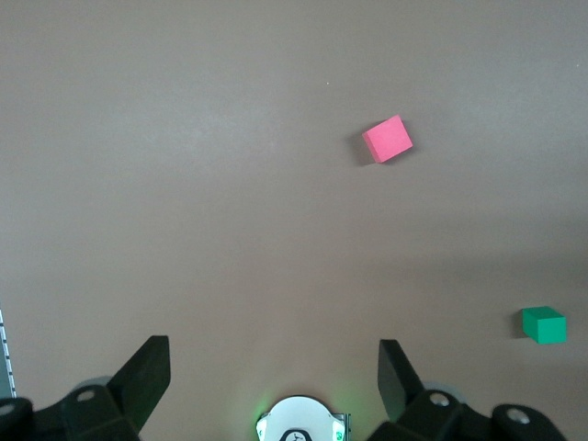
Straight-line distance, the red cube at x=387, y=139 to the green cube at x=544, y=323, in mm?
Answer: 445 millimetres
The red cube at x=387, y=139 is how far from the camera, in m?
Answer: 0.600 metres
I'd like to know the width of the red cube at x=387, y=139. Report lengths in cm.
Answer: 6.7 centimetres
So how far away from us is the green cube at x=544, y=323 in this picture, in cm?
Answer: 64.5 centimetres
